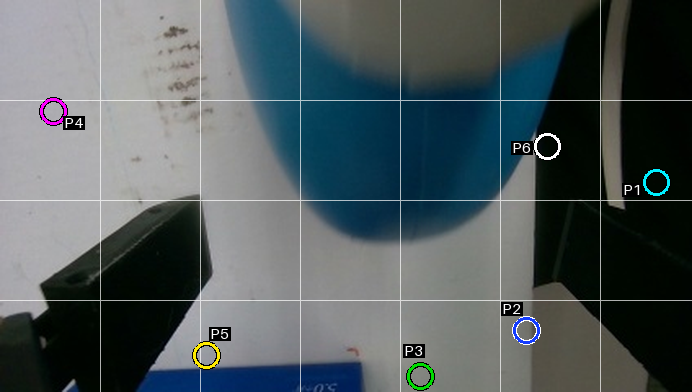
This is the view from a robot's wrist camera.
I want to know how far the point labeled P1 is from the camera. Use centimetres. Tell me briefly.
About 30.0 centimeters.
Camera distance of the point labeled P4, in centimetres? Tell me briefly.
About 25.5 centimeters.
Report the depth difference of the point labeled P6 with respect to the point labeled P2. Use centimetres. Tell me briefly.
5.1 centimeters behind.
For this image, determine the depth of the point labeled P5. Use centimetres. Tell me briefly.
30.1 centimeters or so.
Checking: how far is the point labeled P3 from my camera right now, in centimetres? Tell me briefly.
It's 29.8 centimeters away.
